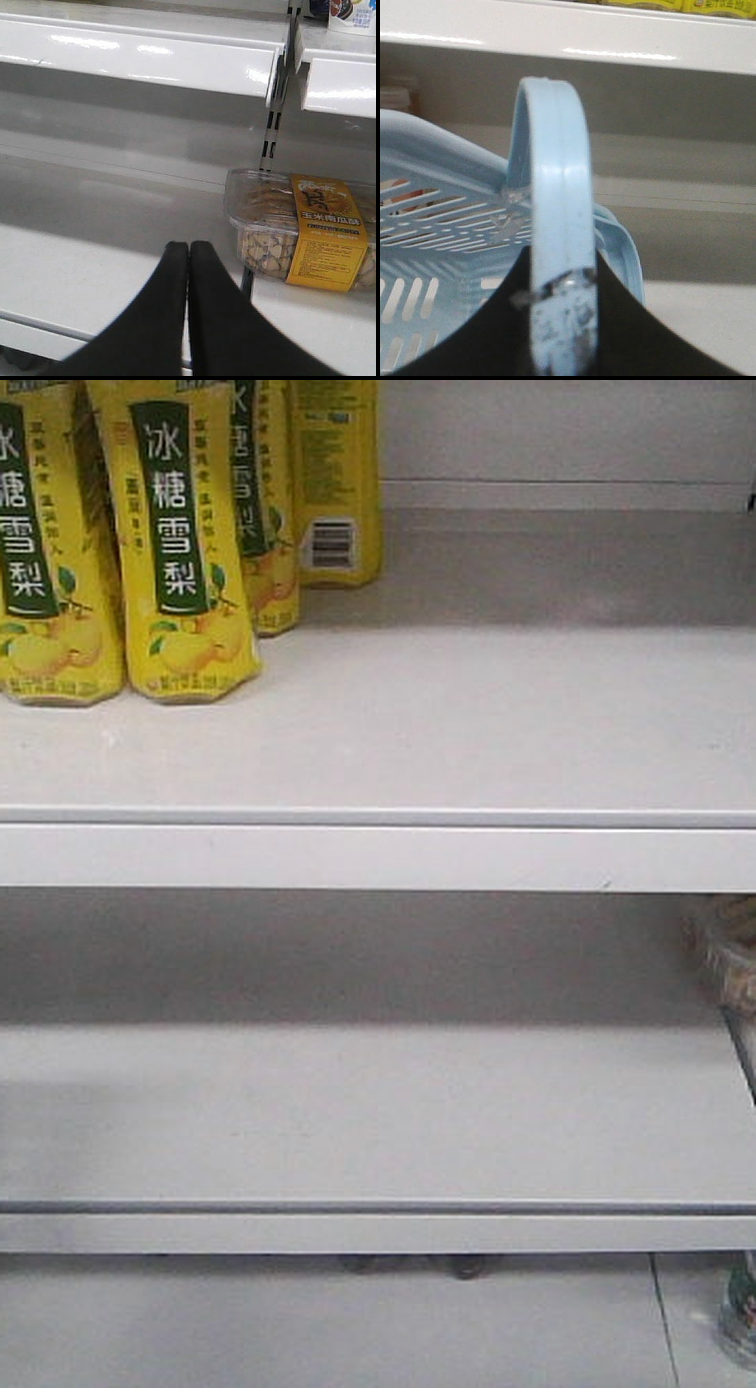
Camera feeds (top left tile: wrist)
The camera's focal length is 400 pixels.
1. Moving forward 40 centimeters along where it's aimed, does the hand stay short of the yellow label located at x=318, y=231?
No
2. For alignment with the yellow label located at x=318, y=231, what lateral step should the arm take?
Right by 5.7 inches
